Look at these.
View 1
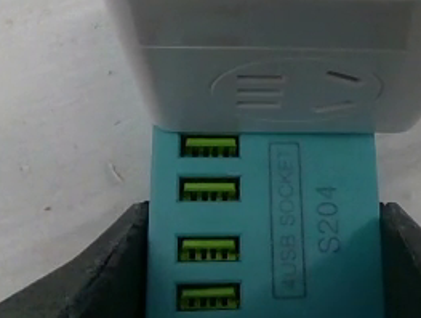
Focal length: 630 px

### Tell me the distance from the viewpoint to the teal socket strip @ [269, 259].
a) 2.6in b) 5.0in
b

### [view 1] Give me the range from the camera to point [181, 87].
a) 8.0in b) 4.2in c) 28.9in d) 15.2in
b

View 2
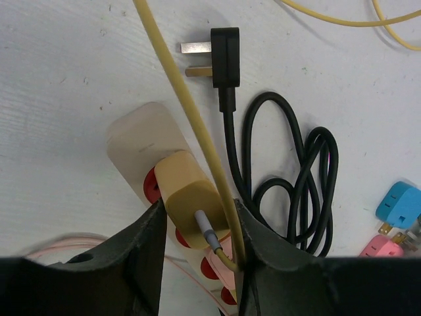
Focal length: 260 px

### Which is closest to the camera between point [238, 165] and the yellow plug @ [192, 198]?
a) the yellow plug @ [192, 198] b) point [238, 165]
a

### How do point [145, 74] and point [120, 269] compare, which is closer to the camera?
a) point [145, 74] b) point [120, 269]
b

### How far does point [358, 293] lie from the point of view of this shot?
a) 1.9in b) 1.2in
b

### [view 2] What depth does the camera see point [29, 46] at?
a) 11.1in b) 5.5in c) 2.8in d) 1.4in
b

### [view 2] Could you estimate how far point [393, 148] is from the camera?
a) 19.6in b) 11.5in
b

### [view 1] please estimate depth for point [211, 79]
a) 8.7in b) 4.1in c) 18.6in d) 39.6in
b

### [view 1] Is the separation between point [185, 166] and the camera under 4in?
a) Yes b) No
b

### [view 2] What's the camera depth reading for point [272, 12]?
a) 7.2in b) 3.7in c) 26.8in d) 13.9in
a

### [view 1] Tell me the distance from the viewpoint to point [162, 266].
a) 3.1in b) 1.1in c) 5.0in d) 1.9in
c

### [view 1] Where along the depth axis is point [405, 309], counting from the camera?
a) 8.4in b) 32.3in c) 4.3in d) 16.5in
c

